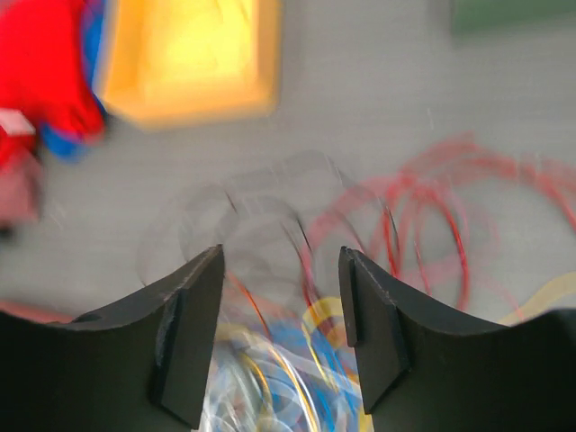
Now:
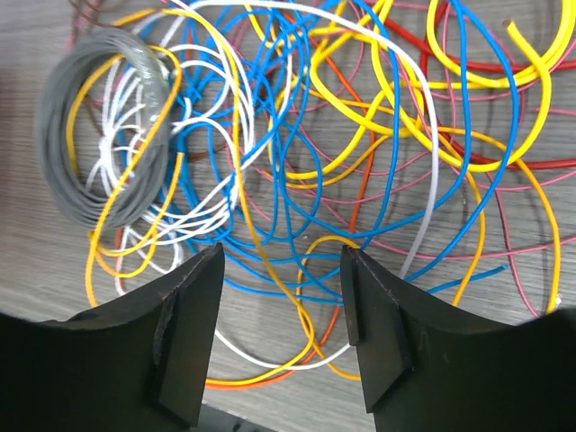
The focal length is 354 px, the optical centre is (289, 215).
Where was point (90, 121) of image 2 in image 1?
hidden
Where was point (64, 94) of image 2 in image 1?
hidden
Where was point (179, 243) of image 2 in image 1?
out of view
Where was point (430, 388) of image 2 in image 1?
on the gripper
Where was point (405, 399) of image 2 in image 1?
on the gripper
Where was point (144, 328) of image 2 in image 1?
on the gripper
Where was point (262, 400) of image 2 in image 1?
out of view
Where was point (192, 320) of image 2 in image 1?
on the gripper
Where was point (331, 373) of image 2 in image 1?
out of view
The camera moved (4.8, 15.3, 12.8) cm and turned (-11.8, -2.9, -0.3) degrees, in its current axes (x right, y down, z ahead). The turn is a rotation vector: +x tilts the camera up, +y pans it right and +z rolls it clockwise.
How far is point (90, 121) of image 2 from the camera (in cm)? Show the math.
Match in image 1: hidden, so can't triangulate
Estimated depth ≈ 23.4 cm
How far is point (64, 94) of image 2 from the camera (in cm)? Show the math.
Match in image 1: hidden, so can't triangulate
Estimated depth ≈ 23.0 cm
